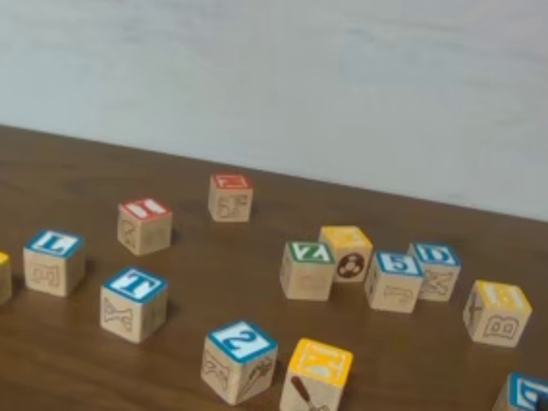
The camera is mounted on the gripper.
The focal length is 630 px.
Q: dist the ball-picture cube located at (x=54, y=257) to the block located at (x=240, y=348), in centimetres? Roughly is fine. Number only.
A: 14
Q: How wide is the block located at (x=240, y=348), so I know how far to open the claw, in centimetres? Roughly is fine. Number only.
A: 4
Q: How far is the block located at (x=240, y=348) from where the picture was taken, in centimetres? Roughly is fine. Number only.
A: 34
